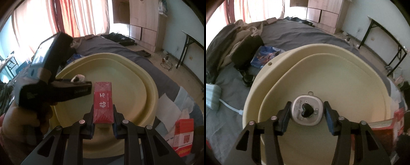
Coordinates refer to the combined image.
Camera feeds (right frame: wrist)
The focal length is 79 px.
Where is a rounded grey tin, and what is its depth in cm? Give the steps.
Position in the image: (307, 111)
Opposite edges: (290, 111), (323, 111)
Apparent size = 323 − 290 = 33 px
Physical size ≈ 4.0 cm
Depth = focal length × physical size / apparent size = 79 × 4.0 / 33 = 9.6 cm
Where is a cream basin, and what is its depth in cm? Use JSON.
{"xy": [277, 71], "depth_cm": 11.4}
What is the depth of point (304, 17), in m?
1.324
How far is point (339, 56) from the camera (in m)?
0.134
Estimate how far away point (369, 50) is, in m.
1.199
